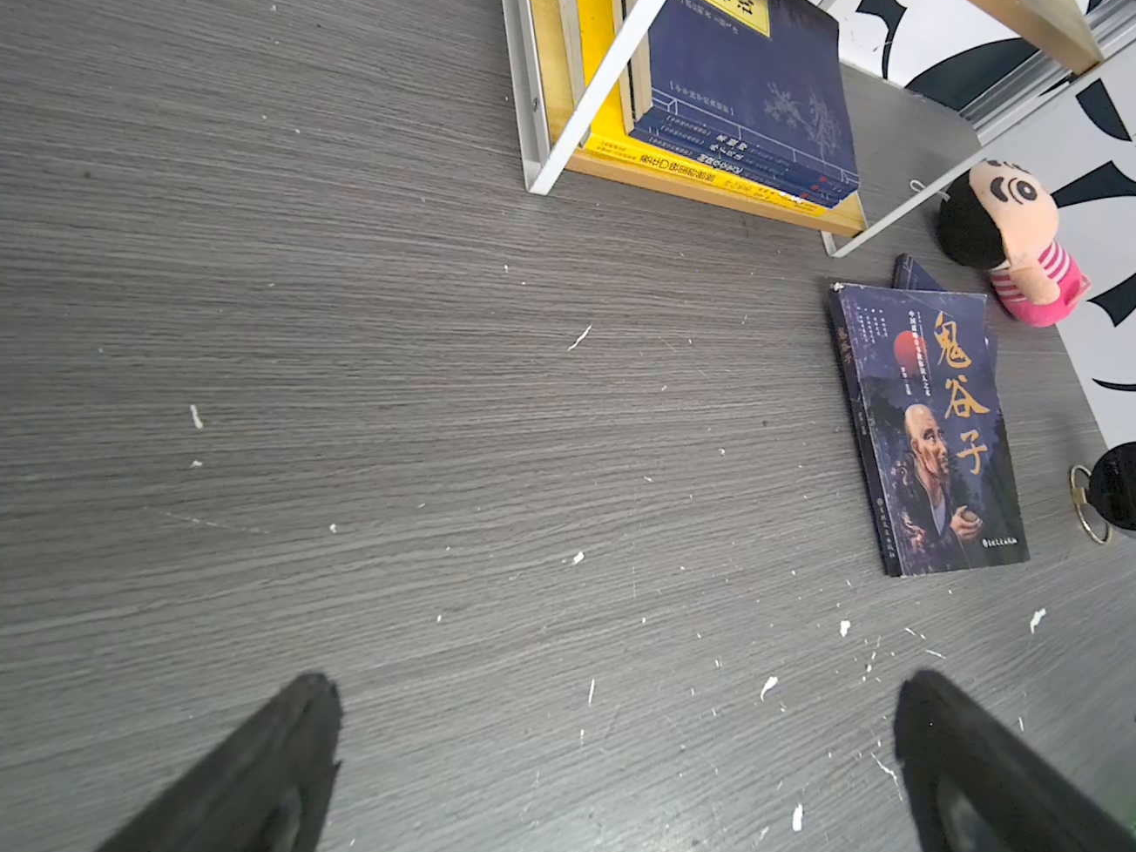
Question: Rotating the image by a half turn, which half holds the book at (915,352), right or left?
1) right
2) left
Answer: 2)

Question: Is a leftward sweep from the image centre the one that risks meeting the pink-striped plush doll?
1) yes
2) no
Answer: 2)

